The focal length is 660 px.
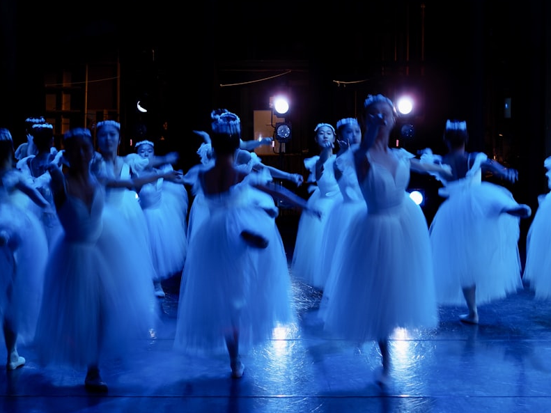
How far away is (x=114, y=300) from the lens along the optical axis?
3905mm

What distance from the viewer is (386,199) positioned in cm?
424

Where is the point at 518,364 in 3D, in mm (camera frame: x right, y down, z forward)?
(1701, 1107, 4627)

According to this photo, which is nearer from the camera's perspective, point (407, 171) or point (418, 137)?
point (407, 171)

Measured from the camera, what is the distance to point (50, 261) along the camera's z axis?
12.9ft

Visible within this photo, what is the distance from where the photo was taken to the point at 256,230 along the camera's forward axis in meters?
4.11

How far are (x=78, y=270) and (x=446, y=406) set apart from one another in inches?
89.7

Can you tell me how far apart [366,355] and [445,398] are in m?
0.97

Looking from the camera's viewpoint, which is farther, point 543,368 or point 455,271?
point 455,271

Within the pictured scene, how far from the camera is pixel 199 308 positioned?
404 cm

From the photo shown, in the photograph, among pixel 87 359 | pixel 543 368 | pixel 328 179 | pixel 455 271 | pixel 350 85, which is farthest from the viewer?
pixel 350 85

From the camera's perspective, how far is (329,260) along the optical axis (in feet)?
20.9

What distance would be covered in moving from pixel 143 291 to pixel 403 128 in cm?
858

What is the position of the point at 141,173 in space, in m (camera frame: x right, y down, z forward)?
(-1.49, -0.37, 7.24)

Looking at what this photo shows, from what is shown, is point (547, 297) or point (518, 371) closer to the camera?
point (518, 371)

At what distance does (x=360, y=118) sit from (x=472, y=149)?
331 cm

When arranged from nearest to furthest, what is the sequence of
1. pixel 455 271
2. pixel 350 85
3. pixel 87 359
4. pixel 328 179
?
pixel 87 359, pixel 455 271, pixel 328 179, pixel 350 85

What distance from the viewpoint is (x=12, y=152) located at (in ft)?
14.4

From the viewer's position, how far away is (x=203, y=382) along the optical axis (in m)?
4.25

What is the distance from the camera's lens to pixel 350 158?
5432 mm

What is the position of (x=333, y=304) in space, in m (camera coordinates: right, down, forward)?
(0.37, 0.64, 4.26)

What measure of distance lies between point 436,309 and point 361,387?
0.70m

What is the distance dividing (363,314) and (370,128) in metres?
1.18
